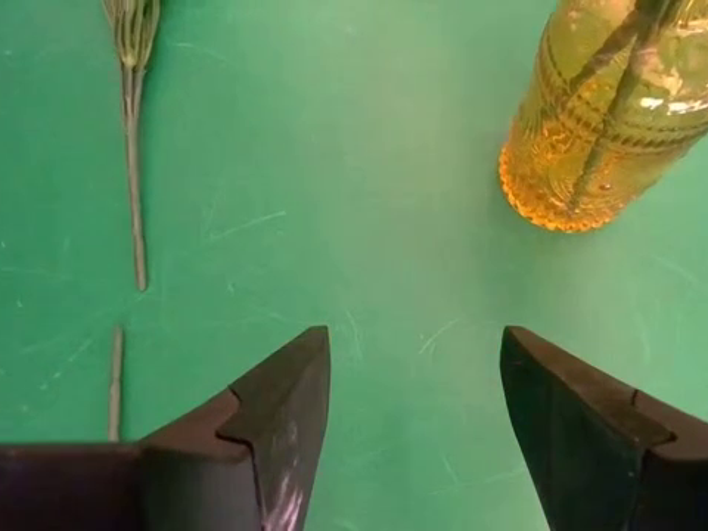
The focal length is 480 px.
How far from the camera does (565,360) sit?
3.32 inches

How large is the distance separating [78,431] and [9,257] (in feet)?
0.320

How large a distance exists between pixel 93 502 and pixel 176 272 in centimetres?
21.0

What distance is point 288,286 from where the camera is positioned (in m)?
0.226

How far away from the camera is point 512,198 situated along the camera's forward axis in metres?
0.220

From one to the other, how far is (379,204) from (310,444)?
0.162 metres

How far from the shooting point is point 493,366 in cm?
20.5

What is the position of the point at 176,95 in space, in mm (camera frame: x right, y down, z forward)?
(-97, -93, 264)

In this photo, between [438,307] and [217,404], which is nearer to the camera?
[217,404]

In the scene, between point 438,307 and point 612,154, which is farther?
point 438,307

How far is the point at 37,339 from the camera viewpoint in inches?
9.11

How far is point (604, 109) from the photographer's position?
0.141 meters

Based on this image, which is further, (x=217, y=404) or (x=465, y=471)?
(x=465, y=471)

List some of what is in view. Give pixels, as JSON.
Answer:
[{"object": "yellow glass vase", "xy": [626, 109]}]

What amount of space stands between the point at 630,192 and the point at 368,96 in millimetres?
137

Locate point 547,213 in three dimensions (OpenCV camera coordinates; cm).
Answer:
(8.5, -2.3, 20.6)

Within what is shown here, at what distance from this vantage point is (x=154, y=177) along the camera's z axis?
25.1cm

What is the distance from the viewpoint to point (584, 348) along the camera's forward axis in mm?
203
